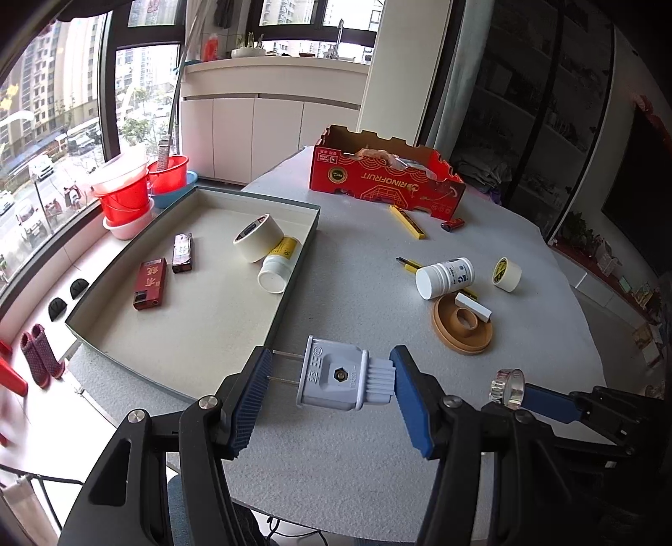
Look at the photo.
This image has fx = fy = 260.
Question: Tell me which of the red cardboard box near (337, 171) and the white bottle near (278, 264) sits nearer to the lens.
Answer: the white bottle

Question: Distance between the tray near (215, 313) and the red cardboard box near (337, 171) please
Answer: 329 millimetres

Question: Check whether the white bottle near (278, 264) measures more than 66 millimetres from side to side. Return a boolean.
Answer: false

